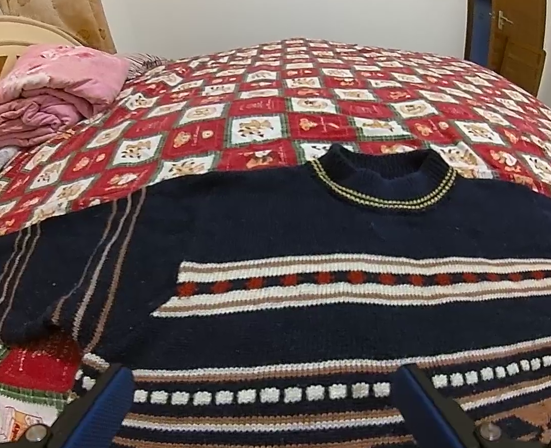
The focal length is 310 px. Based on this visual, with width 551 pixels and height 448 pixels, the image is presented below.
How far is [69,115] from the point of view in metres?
0.64

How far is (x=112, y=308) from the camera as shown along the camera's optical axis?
7.94 inches

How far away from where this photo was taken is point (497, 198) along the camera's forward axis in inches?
10.90

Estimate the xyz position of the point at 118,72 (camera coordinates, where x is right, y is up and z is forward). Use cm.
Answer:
(-51.6, 54.3, 87.7)

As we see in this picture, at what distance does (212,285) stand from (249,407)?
9.5cm

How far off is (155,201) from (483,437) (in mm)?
316

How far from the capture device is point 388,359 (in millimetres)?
167

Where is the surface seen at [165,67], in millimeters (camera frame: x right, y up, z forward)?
(-426, 649, 1096)

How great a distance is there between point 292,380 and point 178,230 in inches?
6.56

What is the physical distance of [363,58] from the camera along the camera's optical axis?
0.95 meters

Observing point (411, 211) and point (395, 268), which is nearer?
point (395, 268)

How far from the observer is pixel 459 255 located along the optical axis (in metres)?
0.23

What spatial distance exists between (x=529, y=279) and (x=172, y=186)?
36.1 cm

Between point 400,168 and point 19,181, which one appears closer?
point 400,168

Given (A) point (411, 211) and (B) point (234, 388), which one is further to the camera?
(A) point (411, 211)

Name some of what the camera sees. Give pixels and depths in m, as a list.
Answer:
- folded pink blanket (36, 92): 0.576 m
- sweater (321, 234): 0.258 m
- big bed (372, 81): 0.676 m

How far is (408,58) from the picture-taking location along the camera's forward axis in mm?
1032

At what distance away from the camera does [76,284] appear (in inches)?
9.21
